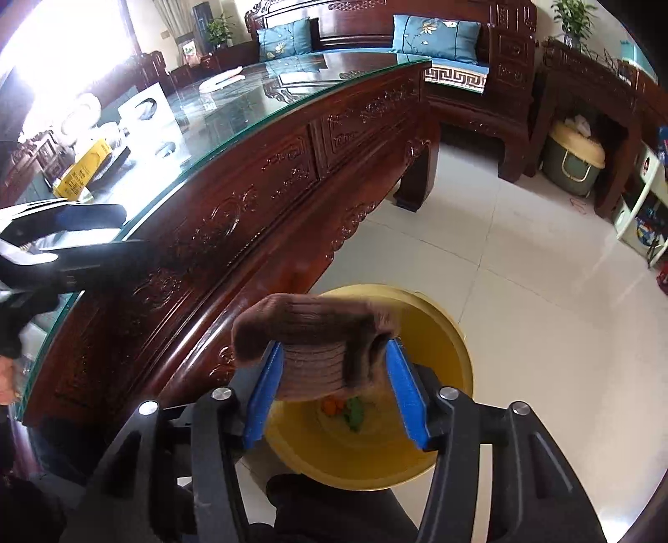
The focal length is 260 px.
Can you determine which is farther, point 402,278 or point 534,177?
point 534,177

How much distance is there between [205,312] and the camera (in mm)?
257

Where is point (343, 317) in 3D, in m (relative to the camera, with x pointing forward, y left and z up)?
(0.128, -0.006, -0.019)

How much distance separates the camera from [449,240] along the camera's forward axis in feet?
2.40

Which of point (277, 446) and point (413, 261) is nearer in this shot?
point (277, 446)

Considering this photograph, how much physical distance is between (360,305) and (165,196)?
166 millimetres

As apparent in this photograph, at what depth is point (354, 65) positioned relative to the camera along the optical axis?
348 millimetres

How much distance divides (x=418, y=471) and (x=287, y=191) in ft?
1.23

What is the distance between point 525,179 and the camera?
33.93 inches

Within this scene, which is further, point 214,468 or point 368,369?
point 368,369

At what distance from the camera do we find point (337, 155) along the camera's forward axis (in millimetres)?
357

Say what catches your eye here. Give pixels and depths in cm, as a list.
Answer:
- brown ribbed cloth (311,334): 12.1 cm
- carved table (251,201): 26.4 cm

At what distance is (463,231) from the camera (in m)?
0.74

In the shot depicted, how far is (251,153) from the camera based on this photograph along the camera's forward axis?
0.22m

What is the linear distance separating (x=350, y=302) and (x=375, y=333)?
2.3 centimetres

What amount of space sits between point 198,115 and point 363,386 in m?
0.42

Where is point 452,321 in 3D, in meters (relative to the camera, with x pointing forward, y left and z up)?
(0.315, -0.162, -0.055)

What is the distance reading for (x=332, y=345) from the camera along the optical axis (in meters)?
0.13
